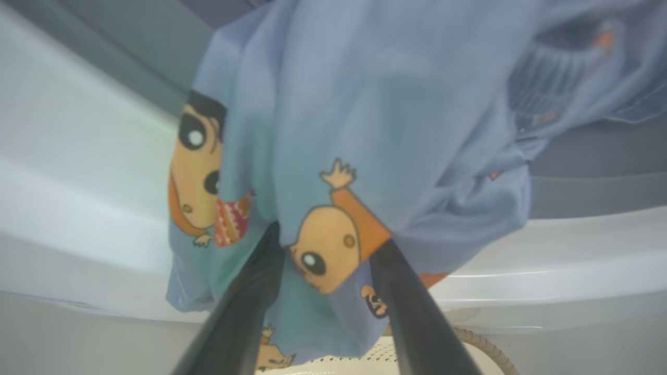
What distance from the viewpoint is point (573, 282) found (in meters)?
0.14

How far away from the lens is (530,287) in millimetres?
150

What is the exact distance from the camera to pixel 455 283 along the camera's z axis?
160 millimetres

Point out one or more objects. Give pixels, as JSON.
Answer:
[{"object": "hanging clothes", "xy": [385, 104]}]

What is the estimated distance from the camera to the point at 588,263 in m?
0.14

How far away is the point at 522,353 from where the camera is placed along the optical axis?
338mm

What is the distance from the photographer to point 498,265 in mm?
153

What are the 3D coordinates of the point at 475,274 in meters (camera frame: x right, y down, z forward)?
(0.088, 0.059, 0.157)

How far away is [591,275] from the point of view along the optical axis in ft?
0.46

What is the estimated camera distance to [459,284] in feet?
0.52
